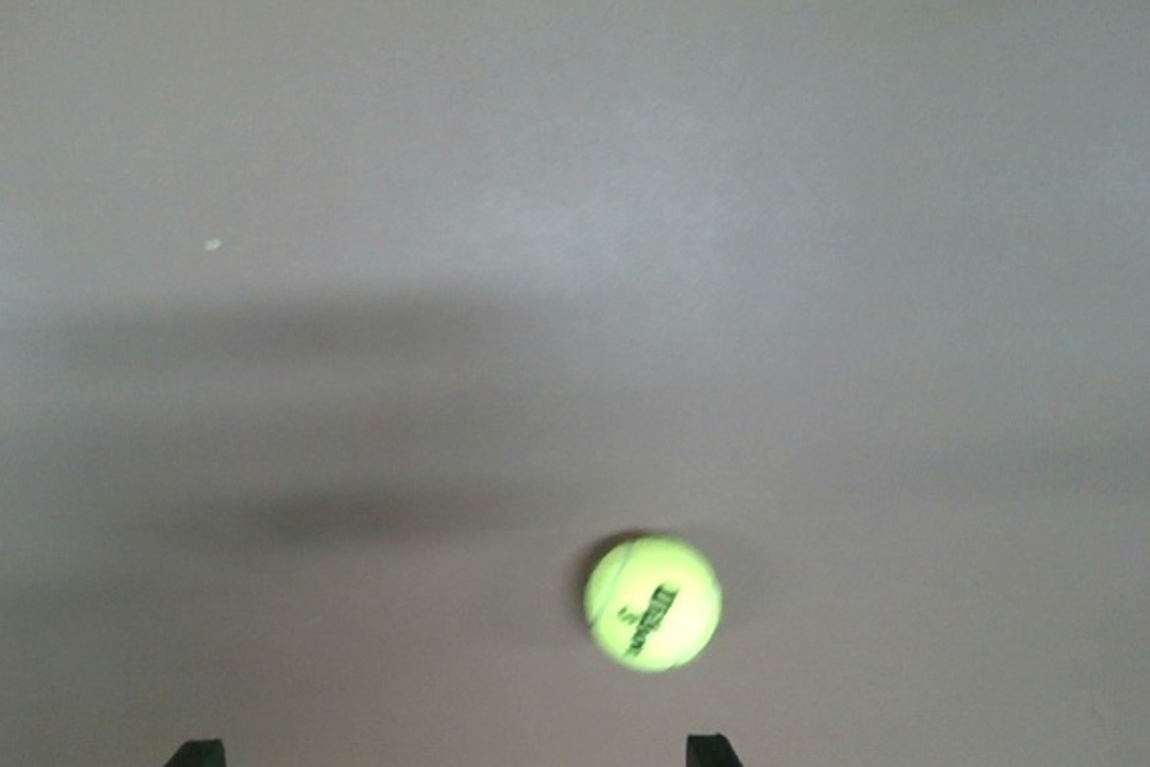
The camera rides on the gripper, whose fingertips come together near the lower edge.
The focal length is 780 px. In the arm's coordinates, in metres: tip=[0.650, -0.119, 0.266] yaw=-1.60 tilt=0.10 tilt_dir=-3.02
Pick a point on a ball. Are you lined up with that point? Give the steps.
Ball: pixel (652, 602)
Spot straight below the gripper: (475, 471)
Offset right in the image ≈ 0.086 m
Offset up in the image ≈ -0.054 m
Image right, in the arm's axes = (cos(yaw), sin(yaw)) = (cos(-1.60), sin(-1.60)) = (-0.029, -1.000)
Image up, in the arm's axes = (-sin(yaw), cos(yaw)) = (1.000, -0.029)
Move = offset right × image right + offset up × image up = 0.086 × (-0.029, -1.000) + (-0.054) × (1.000, -0.029) = (-0.056, -0.084) m
Goal = tip + move = (0.650, -0.119) + (-0.056, -0.084) = (0.594, -0.203) m
Distance to move = √((-0.056)² + (-0.084)²) = 0.101 m
Lined up (within 0.02 m)? 0.101 ≥ 0.02, so no
